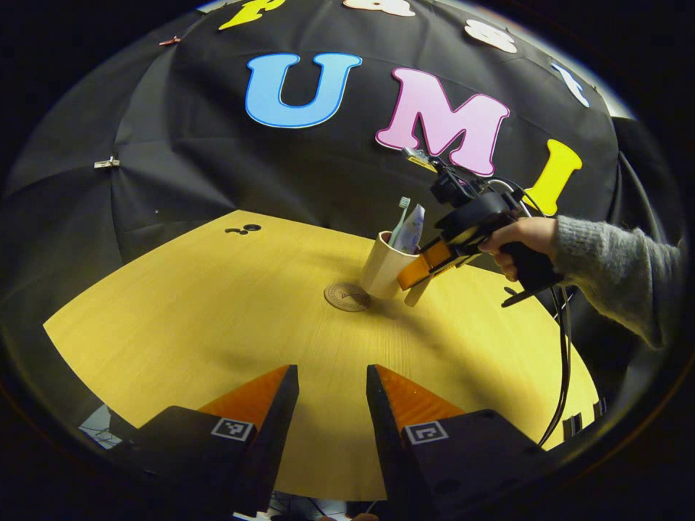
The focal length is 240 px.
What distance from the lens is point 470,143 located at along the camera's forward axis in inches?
19.73

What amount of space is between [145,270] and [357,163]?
2.007ft

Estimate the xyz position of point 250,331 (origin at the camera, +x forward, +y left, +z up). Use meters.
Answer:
(0.307, 0.142, -0.118)

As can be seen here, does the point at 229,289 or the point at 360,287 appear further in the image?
the point at 360,287

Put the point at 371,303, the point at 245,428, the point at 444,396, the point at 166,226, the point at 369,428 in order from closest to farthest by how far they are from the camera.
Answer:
the point at 245,428 → the point at 369,428 → the point at 444,396 → the point at 371,303 → the point at 166,226

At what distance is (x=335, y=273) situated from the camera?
0.526m

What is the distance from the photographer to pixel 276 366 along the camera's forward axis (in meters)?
0.262

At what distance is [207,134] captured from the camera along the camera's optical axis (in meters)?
0.532

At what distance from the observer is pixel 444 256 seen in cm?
31.5

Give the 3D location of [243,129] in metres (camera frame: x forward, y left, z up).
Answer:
(0.540, 0.305, 0.450)

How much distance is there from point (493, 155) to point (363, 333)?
643 millimetres

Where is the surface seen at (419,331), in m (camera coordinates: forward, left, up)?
(0.392, -0.133, -0.147)

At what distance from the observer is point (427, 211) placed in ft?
2.181

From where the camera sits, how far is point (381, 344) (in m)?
0.346

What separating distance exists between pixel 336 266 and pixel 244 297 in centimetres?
24.6

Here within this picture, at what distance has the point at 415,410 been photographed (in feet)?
0.295

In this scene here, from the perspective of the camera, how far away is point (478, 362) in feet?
1.094

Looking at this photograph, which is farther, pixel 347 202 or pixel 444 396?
pixel 347 202

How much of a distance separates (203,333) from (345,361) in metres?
0.211

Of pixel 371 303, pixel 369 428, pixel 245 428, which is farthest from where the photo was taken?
pixel 371 303

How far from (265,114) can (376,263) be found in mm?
558

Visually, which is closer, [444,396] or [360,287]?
[444,396]

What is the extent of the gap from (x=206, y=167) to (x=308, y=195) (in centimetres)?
37.5
